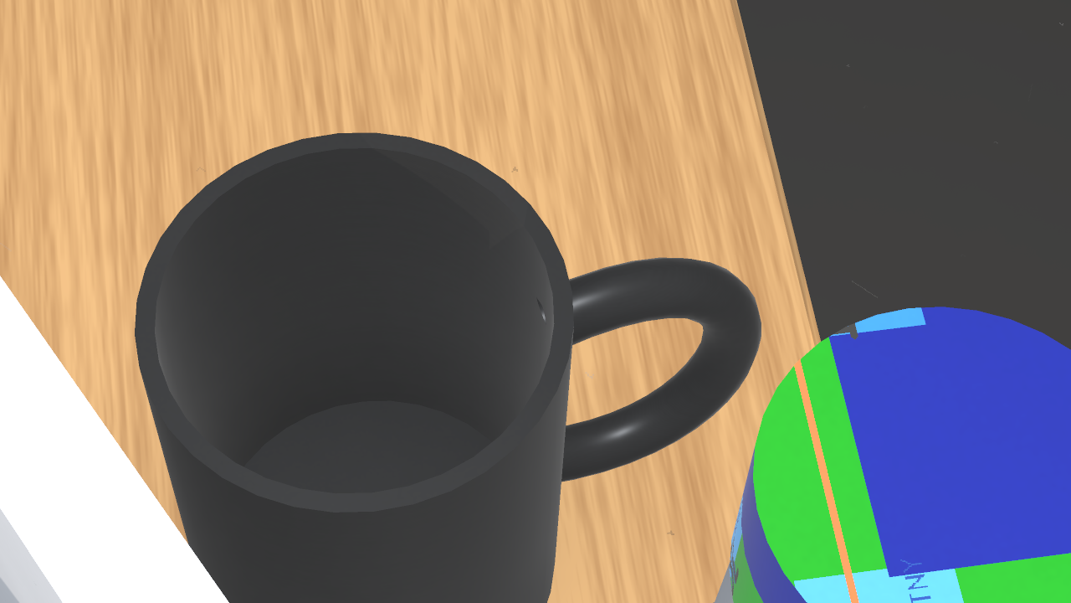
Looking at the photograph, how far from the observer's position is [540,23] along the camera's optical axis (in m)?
0.47

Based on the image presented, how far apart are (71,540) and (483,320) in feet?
0.53

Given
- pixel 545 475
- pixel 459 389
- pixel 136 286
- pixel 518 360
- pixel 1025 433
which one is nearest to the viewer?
pixel 1025 433

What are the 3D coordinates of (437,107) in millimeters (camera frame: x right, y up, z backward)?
(-21, 41, -457)

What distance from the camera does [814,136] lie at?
1.28m

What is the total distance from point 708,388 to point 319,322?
0.07 meters

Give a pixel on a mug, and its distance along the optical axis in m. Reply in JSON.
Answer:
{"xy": [397, 373], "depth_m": 0.407}

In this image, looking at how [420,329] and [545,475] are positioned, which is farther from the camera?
[420,329]

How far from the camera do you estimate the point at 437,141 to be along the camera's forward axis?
45.3 cm

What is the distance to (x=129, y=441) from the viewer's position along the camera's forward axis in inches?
16.37

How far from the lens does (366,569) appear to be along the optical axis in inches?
12.97

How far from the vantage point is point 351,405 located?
0.42 metres

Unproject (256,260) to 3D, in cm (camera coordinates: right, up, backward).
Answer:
(-4.6, 0.7, -36.0)

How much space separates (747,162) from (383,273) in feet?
0.35

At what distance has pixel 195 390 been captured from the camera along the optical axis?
36.6 cm

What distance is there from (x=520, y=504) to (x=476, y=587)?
2.1 centimetres

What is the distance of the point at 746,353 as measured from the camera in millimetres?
369

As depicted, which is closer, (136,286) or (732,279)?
(732,279)
